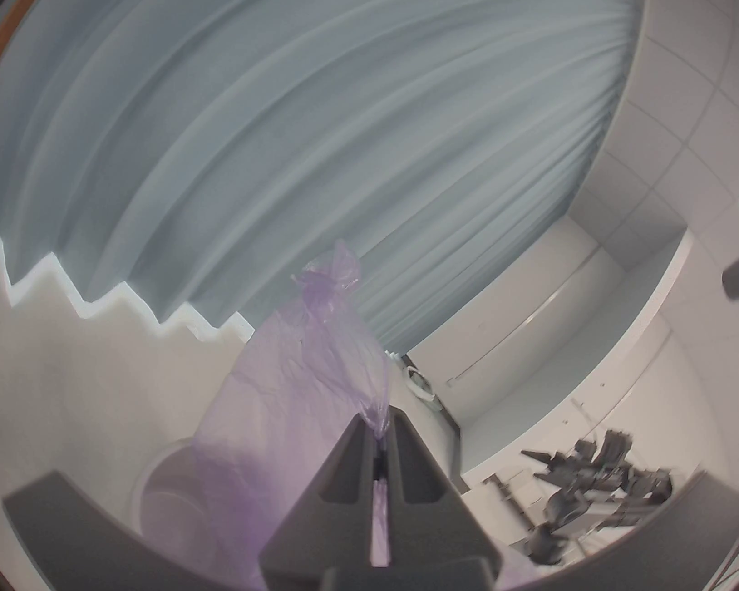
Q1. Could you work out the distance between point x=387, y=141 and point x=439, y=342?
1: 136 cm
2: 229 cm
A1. 2: 229 cm

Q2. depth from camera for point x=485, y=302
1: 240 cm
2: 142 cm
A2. 1: 240 cm

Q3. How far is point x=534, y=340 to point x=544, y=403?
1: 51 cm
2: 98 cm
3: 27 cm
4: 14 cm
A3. 2: 98 cm

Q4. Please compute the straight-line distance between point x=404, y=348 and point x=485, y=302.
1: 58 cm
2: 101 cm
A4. 2: 101 cm

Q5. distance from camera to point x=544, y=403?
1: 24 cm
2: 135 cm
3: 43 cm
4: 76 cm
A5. 2: 135 cm

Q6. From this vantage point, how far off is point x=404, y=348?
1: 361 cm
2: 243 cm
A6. 2: 243 cm

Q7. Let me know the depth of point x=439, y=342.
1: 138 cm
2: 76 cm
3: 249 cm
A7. 3: 249 cm

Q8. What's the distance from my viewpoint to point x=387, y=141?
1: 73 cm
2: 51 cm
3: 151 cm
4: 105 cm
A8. 2: 51 cm

